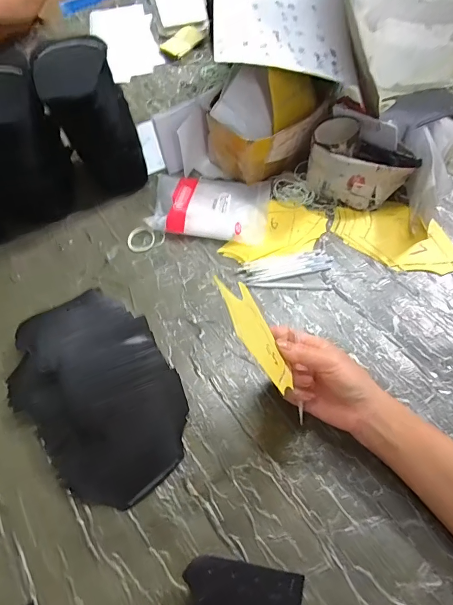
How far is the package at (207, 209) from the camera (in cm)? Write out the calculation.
Endpoints: (156, 200), (267, 213)
Physical size ≈ 16.7 cm
Size in pixels = √((267 − 156)² + (213 − 200)²) = 112 px
Focal length ≈ 390 px
Distance from the camera = focal length × physical size / size in pixels = 390 × 16.7 / 112 = 58.2 cm
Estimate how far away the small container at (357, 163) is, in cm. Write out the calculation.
Endpoints: (315, 128), (403, 185)
Physical size ≈ 15.2 cm
Size in pixels = √((403 − 315)² + (185 − 128)²) = 105 px
Distance from the camera = focal length × physical size / size in pixels = 390 × 15.2 / 105 = 56.5 cm
